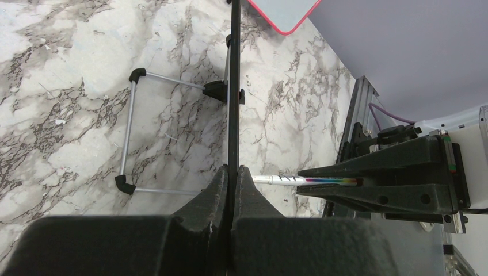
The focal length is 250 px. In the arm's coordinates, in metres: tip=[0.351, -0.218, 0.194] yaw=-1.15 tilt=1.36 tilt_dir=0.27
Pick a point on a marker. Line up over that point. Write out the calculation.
Marker: pixel (285, 180)
Where the gripper would land: (147, 213)
Offset right in the image ≈ 0.097 m
Offset up in the image ≈ 0.024 m
Image right, in the arm's axes = (cos(yaw), sin(yaw)) = (cos(-1.15), sin(-1.15)) = (0.408, -0.913)
Image up, in the arm's axes = (-sin(yaw), cos(yaw)) = (0.913, 0.408)
Move = offset right · image right + offset up · image up = 0.097 · (0.408, -0.913) + 0.024 · (0.913, 0.408) = (0.061, -0.079) m
Target = tip + move = (0.351, -0.218) + (0.061, -0.079) = (0.412, -0.297) m
Length of the move = √(0.061² + (-0.079)²) = 0.100 m
Lined up before moving (within 0.02 m)? 0.100 ≥ 0.02, so no
